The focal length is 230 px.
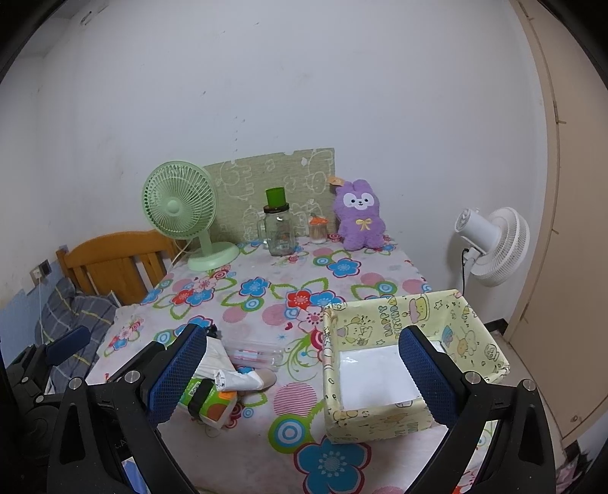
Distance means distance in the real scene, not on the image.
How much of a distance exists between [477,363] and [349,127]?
2.221 ft

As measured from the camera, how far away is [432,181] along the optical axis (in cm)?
68.3

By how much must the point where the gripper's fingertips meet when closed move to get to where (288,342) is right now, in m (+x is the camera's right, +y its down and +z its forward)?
(-0.023, 0.098, 0.239)

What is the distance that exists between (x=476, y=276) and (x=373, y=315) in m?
0.598

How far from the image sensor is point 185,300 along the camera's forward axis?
19.93 inches

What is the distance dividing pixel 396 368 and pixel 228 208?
677 millimetres

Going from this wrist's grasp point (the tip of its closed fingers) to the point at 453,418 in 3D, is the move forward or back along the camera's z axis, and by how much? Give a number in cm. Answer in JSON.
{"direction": "back", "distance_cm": 7.6}

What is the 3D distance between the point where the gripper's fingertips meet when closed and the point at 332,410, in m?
0.096

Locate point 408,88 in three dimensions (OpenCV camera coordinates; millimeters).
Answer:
(342, -552, 544)

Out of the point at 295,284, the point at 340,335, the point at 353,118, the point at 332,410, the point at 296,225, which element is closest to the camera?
the point at 332,410

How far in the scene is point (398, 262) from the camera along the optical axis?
556mm

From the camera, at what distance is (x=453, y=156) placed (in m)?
0.636

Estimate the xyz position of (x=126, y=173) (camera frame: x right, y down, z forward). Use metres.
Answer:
(-0.668, -0.332, 0.659)

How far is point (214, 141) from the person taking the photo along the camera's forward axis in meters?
0.637

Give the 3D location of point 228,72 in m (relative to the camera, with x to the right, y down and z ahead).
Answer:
(-0.231, -0.589, 0.528)

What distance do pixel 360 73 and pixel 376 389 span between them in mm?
793

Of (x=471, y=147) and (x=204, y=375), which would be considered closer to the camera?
(x=204, y=375)

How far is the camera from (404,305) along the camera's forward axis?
28.3 cm

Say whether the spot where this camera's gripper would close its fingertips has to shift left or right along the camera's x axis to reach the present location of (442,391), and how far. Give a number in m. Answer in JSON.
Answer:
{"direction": "right", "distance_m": 0.050}

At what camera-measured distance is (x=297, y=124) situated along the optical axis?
24.44 inches

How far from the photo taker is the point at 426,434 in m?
0.189

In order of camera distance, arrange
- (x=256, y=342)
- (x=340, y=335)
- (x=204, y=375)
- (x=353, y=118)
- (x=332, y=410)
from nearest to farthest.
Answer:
1. (x=332, y=410)
2. (x=204, y=375)
3. (x=340, y=335)
4. (x=256, y=342)
5. (x=353, y=118)

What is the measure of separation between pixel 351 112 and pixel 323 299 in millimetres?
555

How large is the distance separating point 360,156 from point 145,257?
0.872 metres

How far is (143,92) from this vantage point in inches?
20.65

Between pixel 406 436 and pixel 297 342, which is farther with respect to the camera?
pixel 297 342

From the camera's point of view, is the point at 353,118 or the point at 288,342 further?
the point at 353,118
